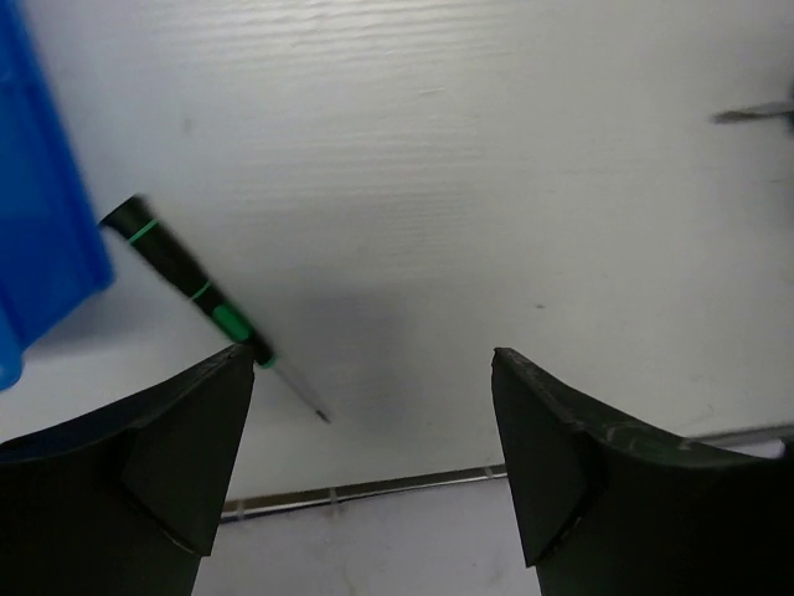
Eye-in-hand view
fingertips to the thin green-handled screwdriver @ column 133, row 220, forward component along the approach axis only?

Approx. 7.5 cm

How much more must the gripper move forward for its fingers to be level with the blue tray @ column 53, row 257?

Approx. 4.8 cm

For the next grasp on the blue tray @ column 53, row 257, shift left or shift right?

Left

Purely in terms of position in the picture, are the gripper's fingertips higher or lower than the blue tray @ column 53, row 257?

Lower

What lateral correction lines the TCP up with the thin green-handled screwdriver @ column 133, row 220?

Left 10.3 cm

